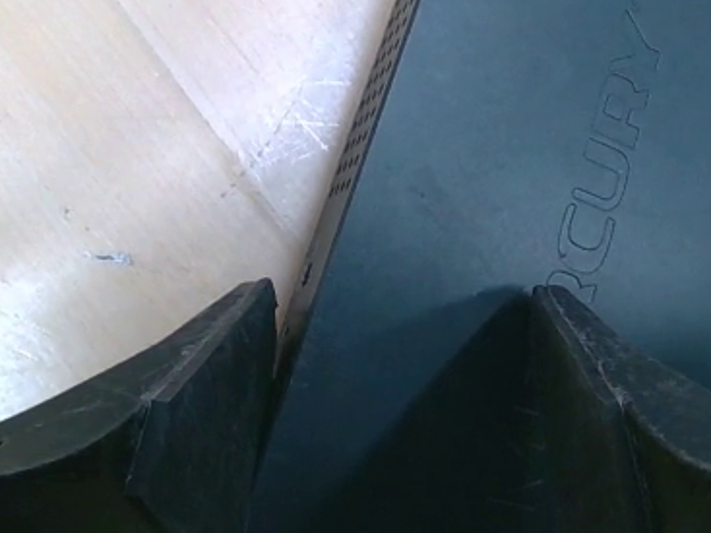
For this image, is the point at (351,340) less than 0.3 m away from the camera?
yep

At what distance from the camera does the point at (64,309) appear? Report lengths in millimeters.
152 mm, roughly.

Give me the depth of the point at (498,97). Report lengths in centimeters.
Depth: 14.0 cm.

